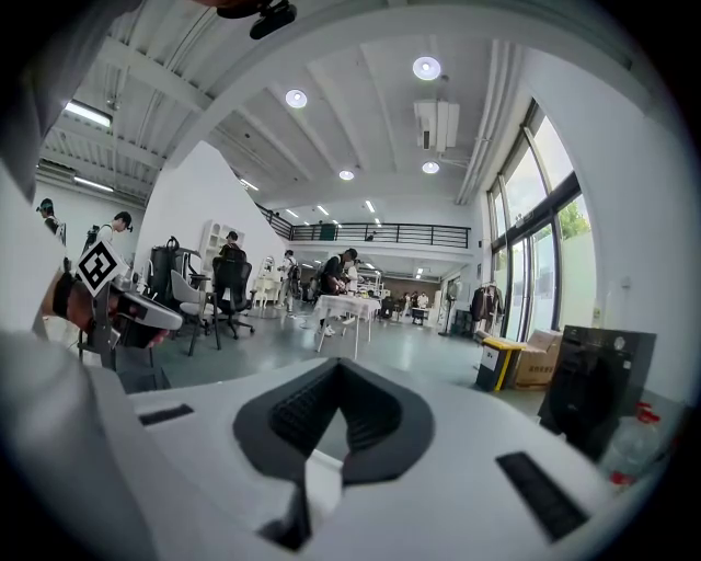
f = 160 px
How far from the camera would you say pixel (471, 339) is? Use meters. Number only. 3.540
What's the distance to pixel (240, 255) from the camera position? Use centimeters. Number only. 189.6
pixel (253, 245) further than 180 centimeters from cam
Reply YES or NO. YES.
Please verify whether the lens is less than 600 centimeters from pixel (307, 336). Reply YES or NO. YES.
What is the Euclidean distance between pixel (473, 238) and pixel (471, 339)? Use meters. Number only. 3.049
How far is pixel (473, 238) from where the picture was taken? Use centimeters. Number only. 429.5
